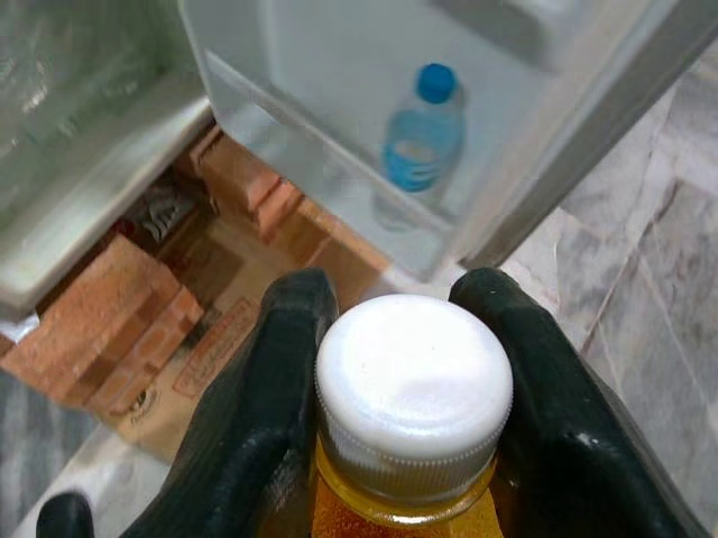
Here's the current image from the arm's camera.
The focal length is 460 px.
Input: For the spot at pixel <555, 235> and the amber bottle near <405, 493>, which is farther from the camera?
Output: The spot at pixel <555, 235>, by depth.
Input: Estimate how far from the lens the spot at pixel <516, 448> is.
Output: 6.3 centimeters from the camera.
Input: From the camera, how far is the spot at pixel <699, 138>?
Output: Somewhere near 107.5 centimeters.
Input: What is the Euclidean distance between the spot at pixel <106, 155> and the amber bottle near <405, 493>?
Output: ~68.9 centimeters
